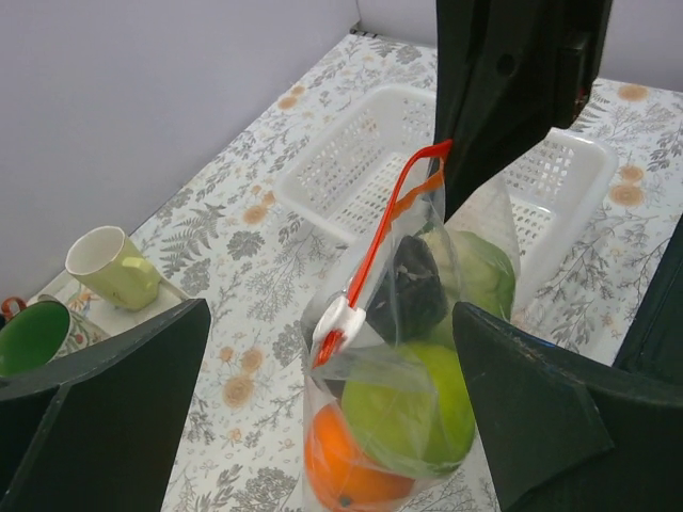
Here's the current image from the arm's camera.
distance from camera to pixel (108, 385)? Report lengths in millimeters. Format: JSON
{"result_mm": 85}
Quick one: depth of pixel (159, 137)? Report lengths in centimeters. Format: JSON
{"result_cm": 71.1}
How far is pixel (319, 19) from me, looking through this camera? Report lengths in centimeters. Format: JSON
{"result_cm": 87.3}
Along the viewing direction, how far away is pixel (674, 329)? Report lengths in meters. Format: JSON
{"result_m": 0.441}
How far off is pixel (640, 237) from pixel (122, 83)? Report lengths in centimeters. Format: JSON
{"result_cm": 74.9}
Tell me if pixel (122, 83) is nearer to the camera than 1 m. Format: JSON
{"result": true}
